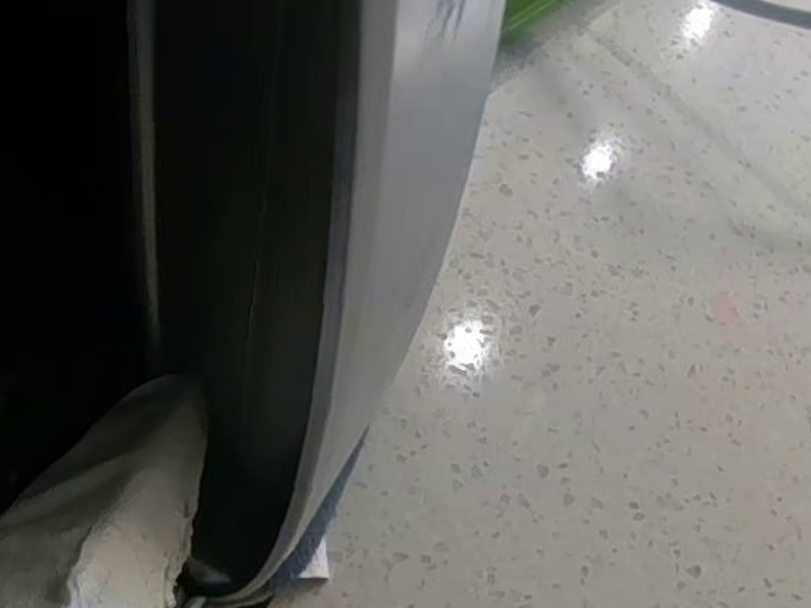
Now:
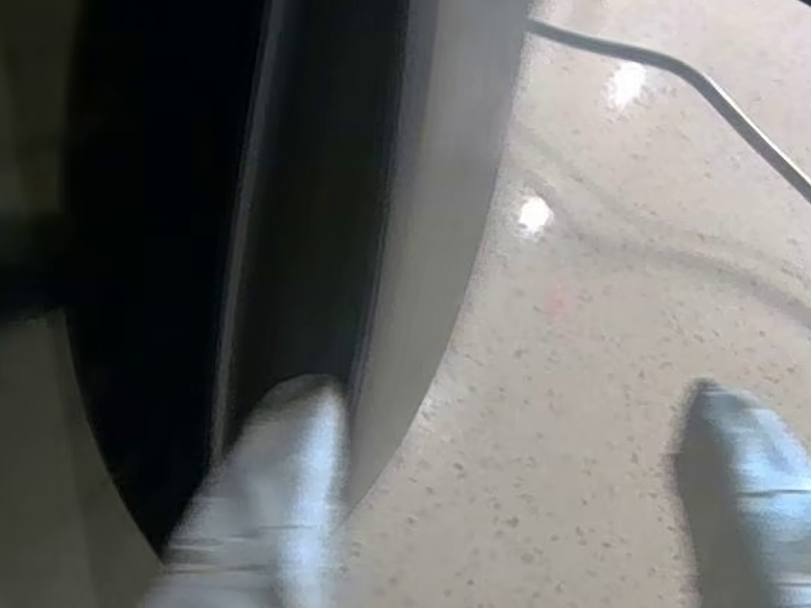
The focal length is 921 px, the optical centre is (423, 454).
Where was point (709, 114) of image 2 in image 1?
out of view
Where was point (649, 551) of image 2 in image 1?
out of view
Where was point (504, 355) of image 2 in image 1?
[676, 372]
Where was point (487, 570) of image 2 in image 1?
out of view
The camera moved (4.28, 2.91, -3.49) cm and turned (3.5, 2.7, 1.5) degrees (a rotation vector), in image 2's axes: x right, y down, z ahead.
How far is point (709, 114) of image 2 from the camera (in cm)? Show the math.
In image 1: out of view, so can't triangulate
Depth by eye ≈ 49.6 cm
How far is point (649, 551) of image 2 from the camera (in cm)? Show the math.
In image 1: out of view, so can't triangulate
Depth by eye ≈ 34.2 cm
